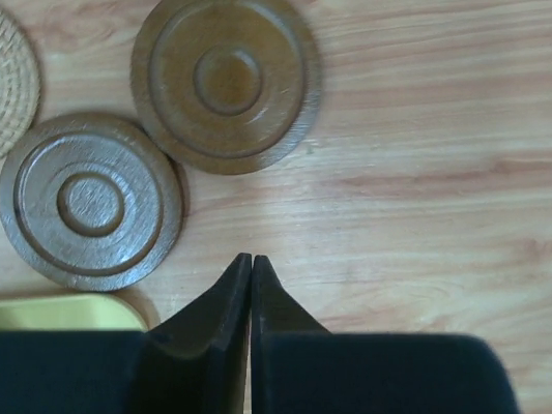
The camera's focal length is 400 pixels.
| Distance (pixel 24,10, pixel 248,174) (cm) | 15.9 |
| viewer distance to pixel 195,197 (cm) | 25.2 |
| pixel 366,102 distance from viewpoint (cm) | 24.7 |
